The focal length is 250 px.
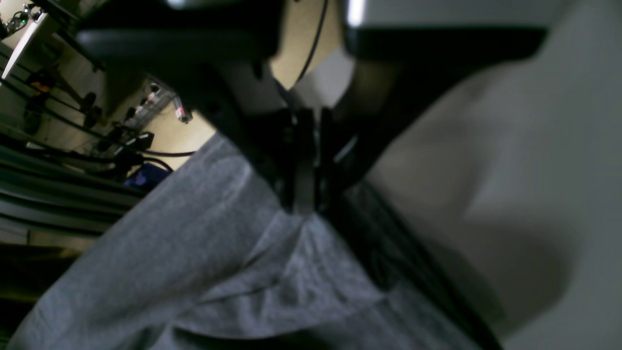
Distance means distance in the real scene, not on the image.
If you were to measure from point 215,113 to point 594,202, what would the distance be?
151 mm

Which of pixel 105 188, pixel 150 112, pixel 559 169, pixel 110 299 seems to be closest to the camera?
pixel 559 169

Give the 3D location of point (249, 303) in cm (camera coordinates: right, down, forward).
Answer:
(-3.5, 7.3, 14.4)

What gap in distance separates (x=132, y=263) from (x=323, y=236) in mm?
170

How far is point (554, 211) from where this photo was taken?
4.38 inches

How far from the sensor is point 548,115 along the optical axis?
12.5 centimetres

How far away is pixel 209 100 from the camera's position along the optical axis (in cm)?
6.1

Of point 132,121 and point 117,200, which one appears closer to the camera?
point 117,200

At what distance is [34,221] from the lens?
0.973ft

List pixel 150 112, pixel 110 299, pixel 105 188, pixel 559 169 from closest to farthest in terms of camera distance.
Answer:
pixel 559 169 < pixel 110 299 < pixel 105 188 < pixel 150 112

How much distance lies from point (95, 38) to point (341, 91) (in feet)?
0.54

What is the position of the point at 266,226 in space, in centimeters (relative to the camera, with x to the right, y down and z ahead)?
(-3.1, 3.7, 17.1)

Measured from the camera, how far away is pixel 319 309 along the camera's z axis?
12.9 centimetres

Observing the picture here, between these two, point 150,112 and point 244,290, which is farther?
point 150,112

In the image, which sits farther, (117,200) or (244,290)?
(117,200)

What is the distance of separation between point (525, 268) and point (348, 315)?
79 millimetres

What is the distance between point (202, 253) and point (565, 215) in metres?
0.20

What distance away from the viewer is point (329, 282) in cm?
12.8

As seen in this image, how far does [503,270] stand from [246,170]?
165 mm

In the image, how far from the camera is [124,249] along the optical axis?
0.23m

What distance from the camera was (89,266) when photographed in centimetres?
24.0

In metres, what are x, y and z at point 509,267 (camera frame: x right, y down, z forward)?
(0.084, 0.040, 0.111)

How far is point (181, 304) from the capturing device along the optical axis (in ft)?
0.56
